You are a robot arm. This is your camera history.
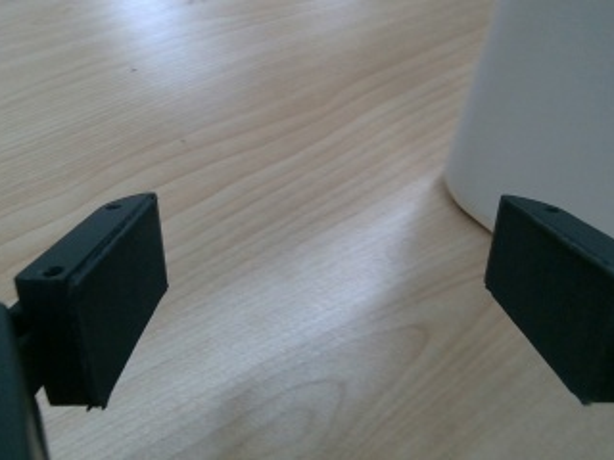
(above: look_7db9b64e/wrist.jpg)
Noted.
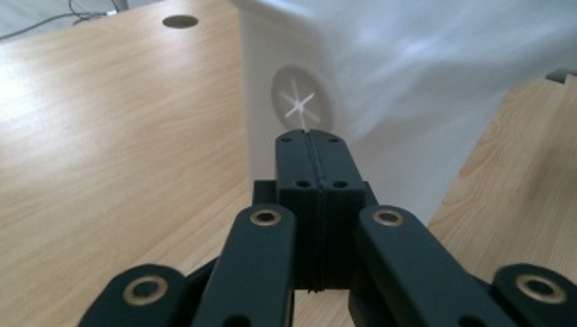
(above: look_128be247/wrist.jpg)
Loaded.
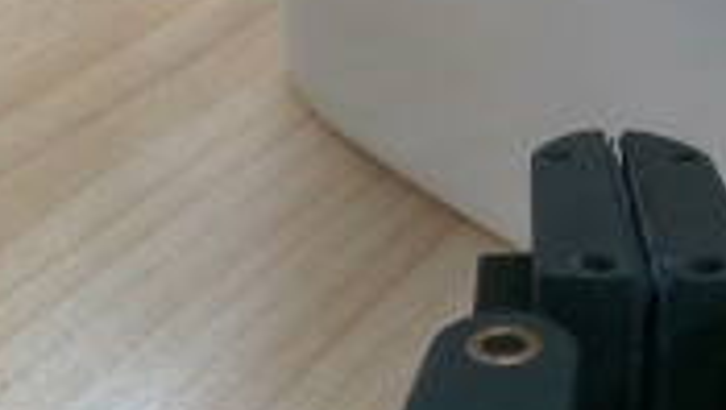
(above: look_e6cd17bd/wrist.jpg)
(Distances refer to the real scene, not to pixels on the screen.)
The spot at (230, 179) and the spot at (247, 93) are 2.1 centimetres apart.
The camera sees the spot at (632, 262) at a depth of 8.3 centimetres.
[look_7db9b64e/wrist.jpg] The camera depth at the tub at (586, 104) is 12.3 centimetres.
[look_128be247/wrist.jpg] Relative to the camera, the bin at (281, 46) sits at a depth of 13.9 centimetres.
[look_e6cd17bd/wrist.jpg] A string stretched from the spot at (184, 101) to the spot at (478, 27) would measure 7.4 centimetres.
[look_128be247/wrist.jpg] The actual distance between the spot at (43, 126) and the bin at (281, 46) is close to 27.9 centimetres.
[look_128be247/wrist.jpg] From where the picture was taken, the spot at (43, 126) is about 31.9 centimetres away.
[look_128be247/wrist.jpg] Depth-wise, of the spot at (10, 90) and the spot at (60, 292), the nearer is the spot at (60, 292).
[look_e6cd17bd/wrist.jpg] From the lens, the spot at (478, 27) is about 13.8 centimetres away.
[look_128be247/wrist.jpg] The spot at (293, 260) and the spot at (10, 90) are 40.7 centimetres apart.
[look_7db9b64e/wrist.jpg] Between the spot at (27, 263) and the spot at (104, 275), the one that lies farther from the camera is the spot at (27, 263).
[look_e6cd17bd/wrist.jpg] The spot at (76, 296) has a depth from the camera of 16.9 centimetres.
